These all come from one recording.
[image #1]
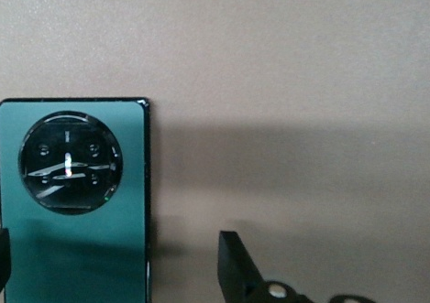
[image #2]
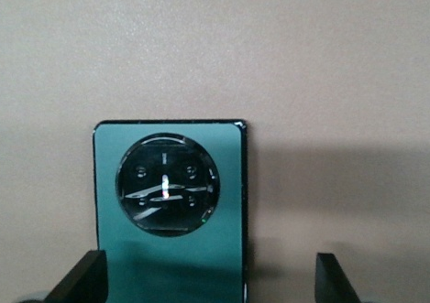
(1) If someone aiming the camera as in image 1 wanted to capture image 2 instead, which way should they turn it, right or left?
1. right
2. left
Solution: 2
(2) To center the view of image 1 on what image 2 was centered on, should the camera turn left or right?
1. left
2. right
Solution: 1
